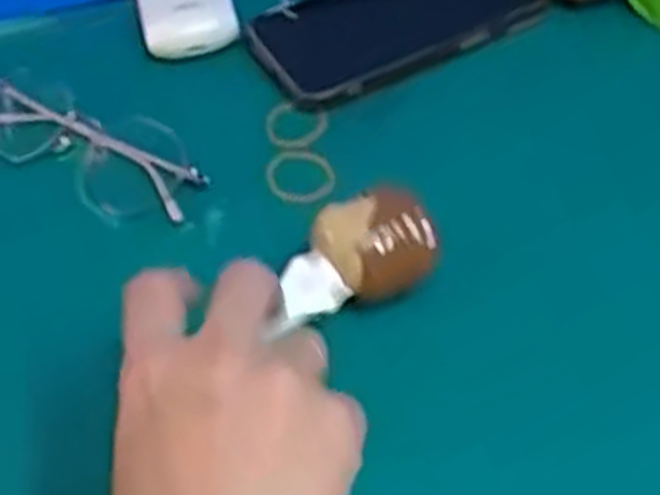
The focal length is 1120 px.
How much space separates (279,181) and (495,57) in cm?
13.2

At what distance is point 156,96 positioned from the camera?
1.828 feet

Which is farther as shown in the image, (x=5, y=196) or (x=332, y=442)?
(x=5, y=196)

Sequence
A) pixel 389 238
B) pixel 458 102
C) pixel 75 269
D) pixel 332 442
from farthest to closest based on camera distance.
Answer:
pixel 458 102 → pixel 75 269 → pixel 389 238 → pixel 332 442

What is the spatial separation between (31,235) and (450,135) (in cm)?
20.1

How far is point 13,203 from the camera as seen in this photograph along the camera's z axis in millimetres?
524

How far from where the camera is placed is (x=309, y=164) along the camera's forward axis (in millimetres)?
516

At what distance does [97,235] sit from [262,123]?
9.6cm

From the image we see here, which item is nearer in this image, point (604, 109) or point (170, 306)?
point (170, 306)

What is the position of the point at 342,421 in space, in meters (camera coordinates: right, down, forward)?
(0.003, 0.051, 0.325)

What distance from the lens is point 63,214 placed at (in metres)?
0.512

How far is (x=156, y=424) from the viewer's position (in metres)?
0.311

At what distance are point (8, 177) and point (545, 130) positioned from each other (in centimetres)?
25.7

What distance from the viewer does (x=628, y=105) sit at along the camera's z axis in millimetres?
549

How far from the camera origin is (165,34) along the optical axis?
564 mm

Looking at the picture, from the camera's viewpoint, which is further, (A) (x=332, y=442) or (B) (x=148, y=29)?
(B) (x=148, y=29)

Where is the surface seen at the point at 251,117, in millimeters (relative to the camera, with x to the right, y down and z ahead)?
(-38, -63, 540)

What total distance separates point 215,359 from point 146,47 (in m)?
0.287

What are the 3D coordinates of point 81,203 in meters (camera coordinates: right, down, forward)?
(-0.113, -0.020, 0.511)

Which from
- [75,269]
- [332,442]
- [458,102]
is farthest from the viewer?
[458,102]

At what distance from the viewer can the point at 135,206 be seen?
0.501 meters

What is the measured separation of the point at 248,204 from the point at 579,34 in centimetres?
19.6

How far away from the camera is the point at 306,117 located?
0.538m
